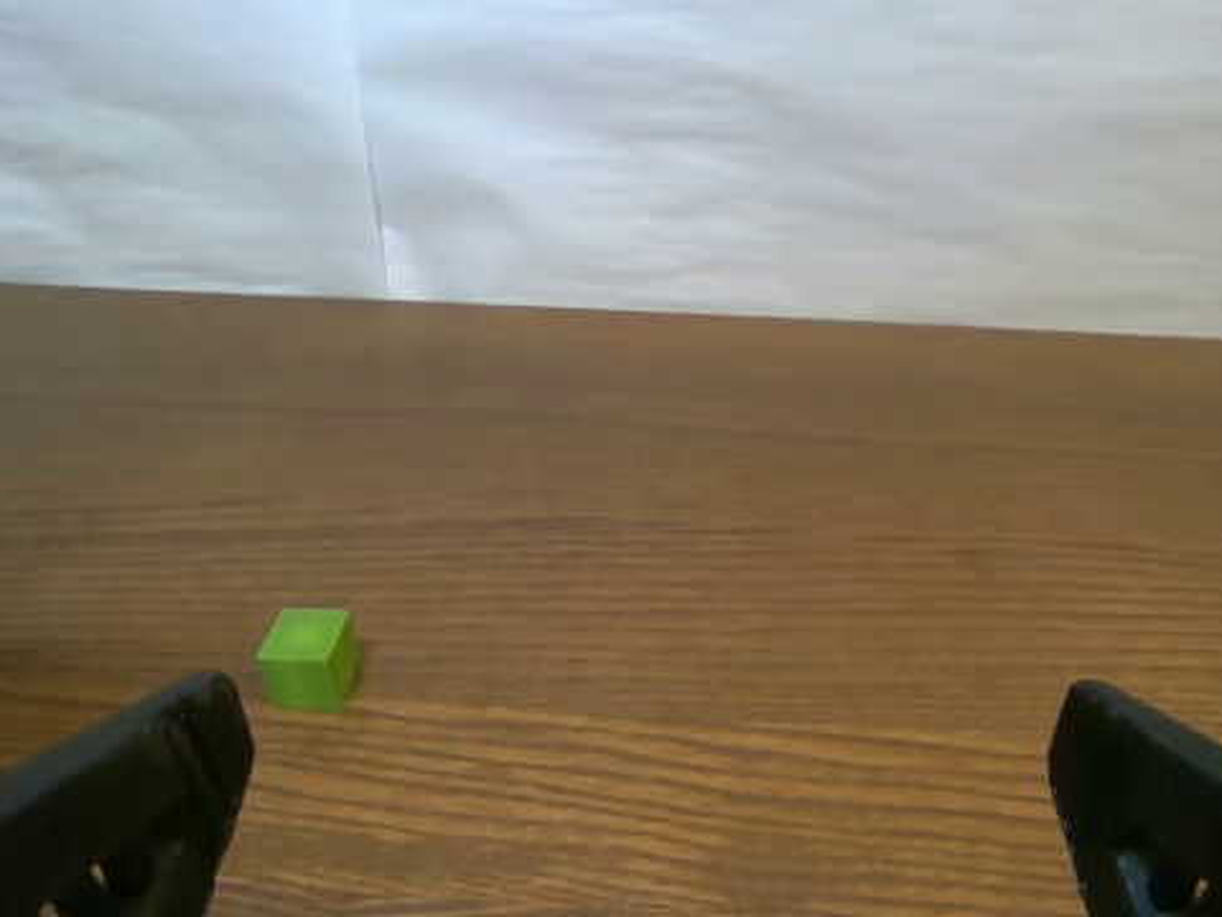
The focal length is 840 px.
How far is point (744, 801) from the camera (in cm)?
28.3
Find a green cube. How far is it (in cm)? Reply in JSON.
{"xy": [311, 653], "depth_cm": 29.8}
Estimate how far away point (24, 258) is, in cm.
65.5
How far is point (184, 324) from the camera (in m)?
0.60
